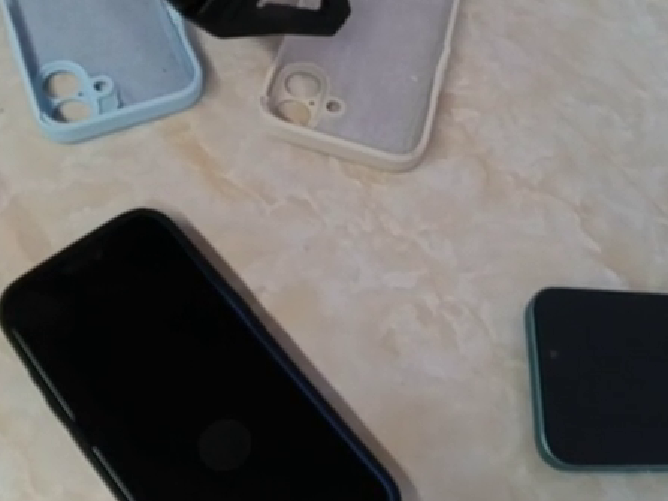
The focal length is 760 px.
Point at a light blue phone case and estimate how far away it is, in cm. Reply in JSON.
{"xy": [88, 27], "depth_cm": 35.2}
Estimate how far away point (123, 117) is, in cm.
31.9
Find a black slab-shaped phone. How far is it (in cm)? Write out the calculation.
Position in the image: (211, 438)
Opposite edges: (109, 487), (278, 346)
Apparent span = sqrt((278 - 109)^2 + (487 - 346)^2) = 220 px
Real span: about 7.5 cm
Distance from the camera = focal length * real span / apparent span = 760 * 7.5 / 220 = 25.9 cm
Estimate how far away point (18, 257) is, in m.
0.289
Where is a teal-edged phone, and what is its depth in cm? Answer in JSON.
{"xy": [646, 379], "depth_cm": 26.9}
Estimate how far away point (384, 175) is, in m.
0.322
